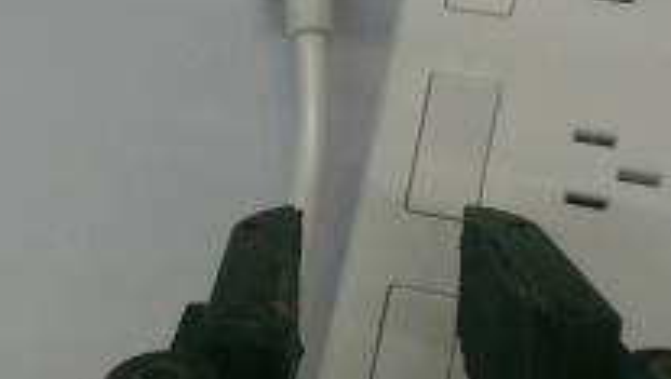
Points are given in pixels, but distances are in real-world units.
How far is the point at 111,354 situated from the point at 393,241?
0.071 metres

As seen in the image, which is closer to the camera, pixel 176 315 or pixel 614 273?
pixel 614 273

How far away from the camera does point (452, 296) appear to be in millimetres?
130

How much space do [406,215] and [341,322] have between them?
24 millimetres

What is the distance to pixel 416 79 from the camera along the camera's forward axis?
143mm

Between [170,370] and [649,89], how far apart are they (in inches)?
4.29

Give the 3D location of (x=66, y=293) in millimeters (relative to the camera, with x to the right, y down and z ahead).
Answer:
(-63, 24, 162)

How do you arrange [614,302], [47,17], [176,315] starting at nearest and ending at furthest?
[614,302] → [176,315] → [47,17]

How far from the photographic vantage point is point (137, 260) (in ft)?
0.533

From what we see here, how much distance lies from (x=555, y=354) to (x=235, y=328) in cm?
3.3

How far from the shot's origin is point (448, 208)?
0.134m

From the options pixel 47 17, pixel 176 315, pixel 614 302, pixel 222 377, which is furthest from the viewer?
pixel 47 17

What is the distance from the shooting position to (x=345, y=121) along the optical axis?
0.167 metres

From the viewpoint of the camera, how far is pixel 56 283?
163 millimetres

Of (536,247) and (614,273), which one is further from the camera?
(614,273)

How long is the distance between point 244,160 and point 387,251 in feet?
0.164

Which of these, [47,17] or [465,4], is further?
[47,17]

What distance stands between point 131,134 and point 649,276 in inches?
4.69

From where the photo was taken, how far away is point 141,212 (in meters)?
0.166

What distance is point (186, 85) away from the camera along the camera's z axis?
17.4cm

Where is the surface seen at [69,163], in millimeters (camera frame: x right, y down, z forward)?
(-65, -6, 171)

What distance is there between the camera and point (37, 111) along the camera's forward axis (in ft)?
0.576

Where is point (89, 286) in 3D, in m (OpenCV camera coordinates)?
(-0.057, 0.023, 0.162)
